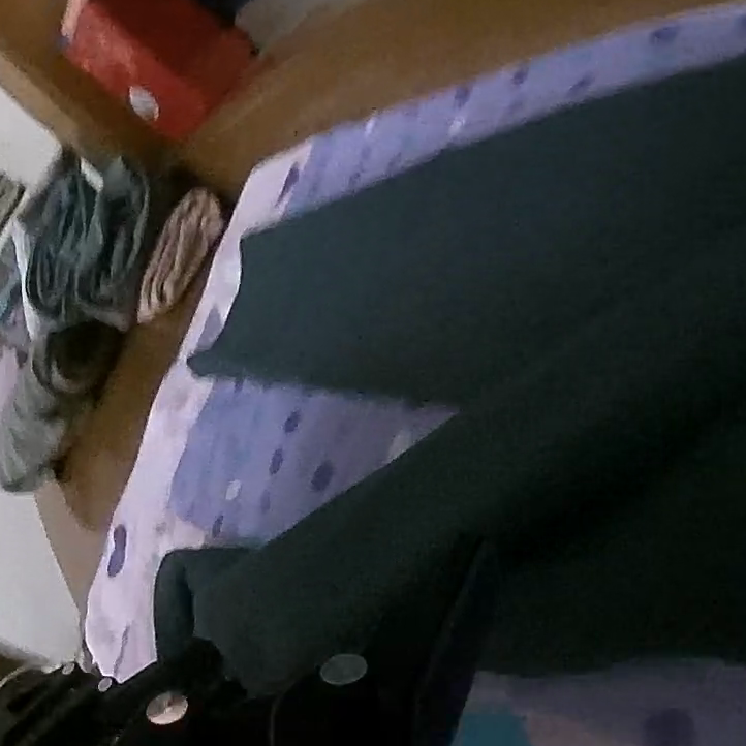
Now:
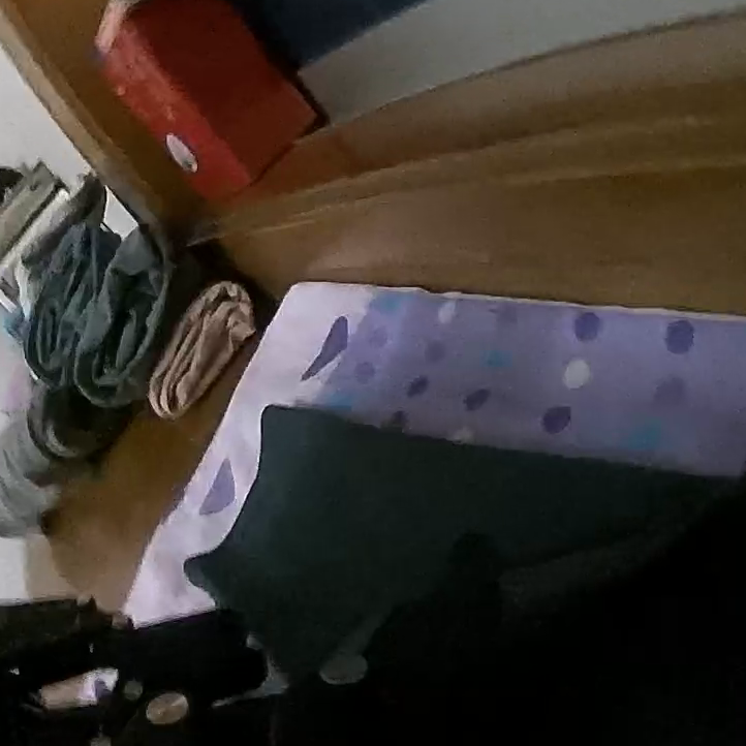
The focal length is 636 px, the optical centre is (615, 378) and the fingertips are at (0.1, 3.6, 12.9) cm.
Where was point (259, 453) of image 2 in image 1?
[240, 276]
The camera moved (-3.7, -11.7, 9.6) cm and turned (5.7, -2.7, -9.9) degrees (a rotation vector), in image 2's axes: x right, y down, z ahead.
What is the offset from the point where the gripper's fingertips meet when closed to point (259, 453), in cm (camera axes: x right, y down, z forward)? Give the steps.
In image 1: (240, 276)
Lens distortion: too large to triangulate
Depth by eye ≈ 30.5 cm
Right of the camera ≈ -19.4 cm
Down from the camera ≈ 4.0 cm
From the fingertips = (right, down, depth) - fingertips = (-19.4, 4.0, 30.5) - (0.1, 3.6, 12.9) = (-19.5, 0.4, 17.6) cm
Is that point where the fingertips would close? no
